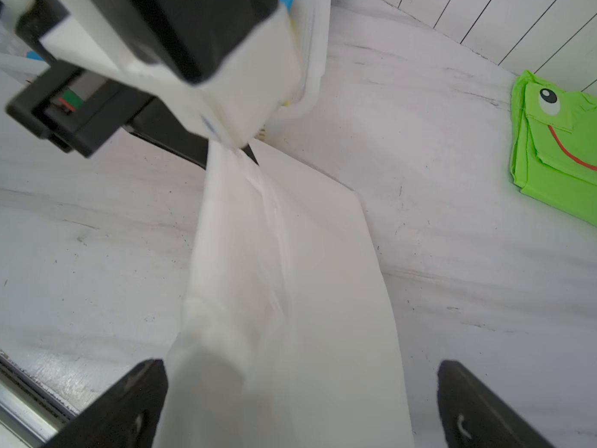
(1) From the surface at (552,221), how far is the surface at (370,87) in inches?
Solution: About 12.8 in, straight-line.
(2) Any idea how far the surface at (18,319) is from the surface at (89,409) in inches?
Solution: I'd say 11.8 in.
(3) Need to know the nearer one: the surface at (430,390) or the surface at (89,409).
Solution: That would be the surface at (89,409).
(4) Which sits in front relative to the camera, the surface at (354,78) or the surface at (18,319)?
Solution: Going with the surface at (18,319).
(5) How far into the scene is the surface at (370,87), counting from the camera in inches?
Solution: The depth is 17.8 in.
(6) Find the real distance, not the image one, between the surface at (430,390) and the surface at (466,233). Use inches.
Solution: It comes to 7.4 in.
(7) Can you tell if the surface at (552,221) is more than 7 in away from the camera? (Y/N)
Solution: Y.
